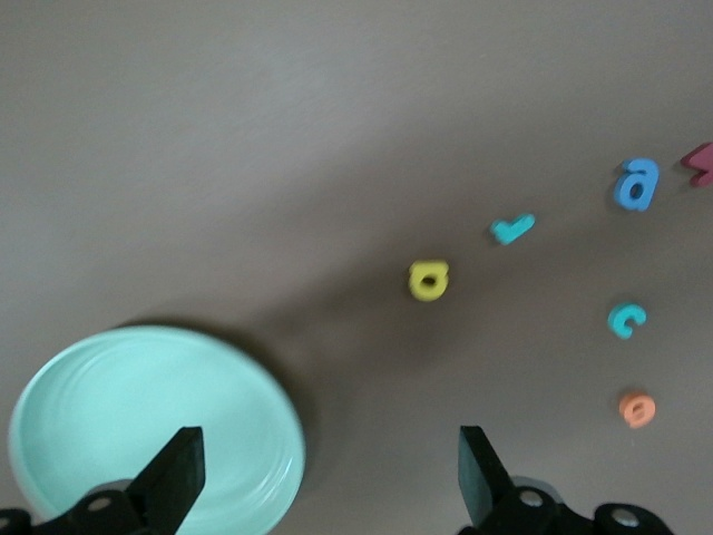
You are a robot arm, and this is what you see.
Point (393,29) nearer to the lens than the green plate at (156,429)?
yes
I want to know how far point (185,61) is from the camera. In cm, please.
25 centimetres
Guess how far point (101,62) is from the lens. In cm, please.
25 centimetres
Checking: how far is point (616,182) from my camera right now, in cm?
29 centimetres
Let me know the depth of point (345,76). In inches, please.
10 inches
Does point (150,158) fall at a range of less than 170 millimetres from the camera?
no
